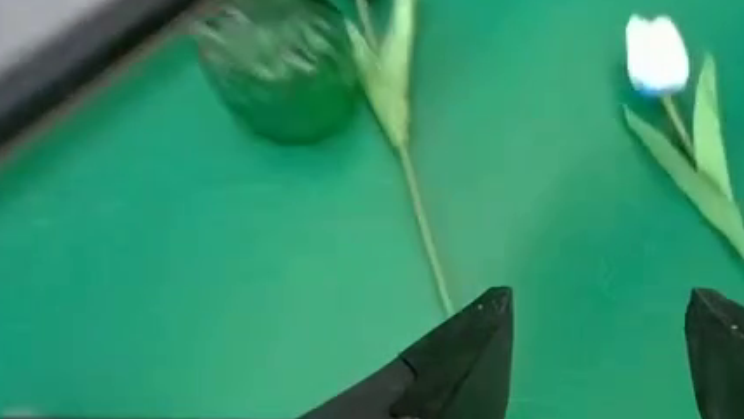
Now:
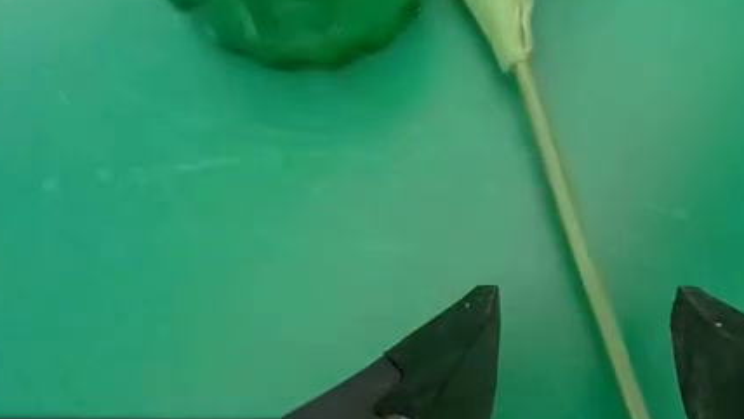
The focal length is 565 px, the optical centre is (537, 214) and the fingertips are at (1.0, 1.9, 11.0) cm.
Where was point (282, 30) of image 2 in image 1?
[283, 126]
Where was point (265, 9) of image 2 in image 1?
[277, 117]
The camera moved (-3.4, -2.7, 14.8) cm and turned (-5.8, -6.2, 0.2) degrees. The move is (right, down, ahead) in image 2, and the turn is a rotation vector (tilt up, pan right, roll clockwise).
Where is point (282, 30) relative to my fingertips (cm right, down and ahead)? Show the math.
Match in image 1: (283, 126)
Lens distortion: small
Corrected for the turn = (283, 126) rotated by (5.8, 6.2, -0.2) degrees = (349, 72)
Shift in x = 349 - 282 = 67 px
Pixels from centre = 349 - 537 = -188 px
Depth = (focal length · move right - pixels from centre · move ahead) / shift = (565 · (-3.4) - (-188) · 14.8) / 67 = (-1921 - (-2782.4)) / 67 = 861.4 / 67 = 12.9 cm
Right of the camera = (x - centre x) · depth / focal length = (282 - 537) · 12.9 / 565 = -5.8 cm
Down from the camera = (y - centre y) · depth / focal length = (30 - 214) · 12.9 / 565 = -4.2 cm
From the fingertips = (right, down, depth) - fingertips = (-5.8, -4.2, 12.9) - (1.0, 1.9, 11.0) = (-6.8, -6.1, 1.9) cm
Between the fingers? no
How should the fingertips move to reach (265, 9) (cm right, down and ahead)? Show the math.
Match in image 1: (277, 117)
Lens distortion: small
Corrected for the turn = (277, 117) rotated by (5.8, 6.2, -0.2) degrees = (343, 63)
Shift in x = 343 - 265 = 78 px
Pixels from centre = 343 - 537 = -194 px
Depth = (focal length · move right - pixels from centre · move ahead) / shift = (565 · (-3.4) - (-194) · 14.8) / 78 = (-1921 - (-2871.2)) / 78 = 950.2 / 78 = 12.2 cm
Right of the camera = (x - centre x) · depth / focal length = (265 - 537) · 12.2 / 565 = -5.9 cm
Down from the camera = (y - centre y) · depth / focal length = (9 - 214) · 12.2 / 565 = -4.4 cm
From the fingertips = (right, down, depth) - fingertips = (-5.9, -4.4, 12.2) - (1.0, 1.9, 11.0) = (-6.9, -6.3, 1.2) cm
Between the fingers? no
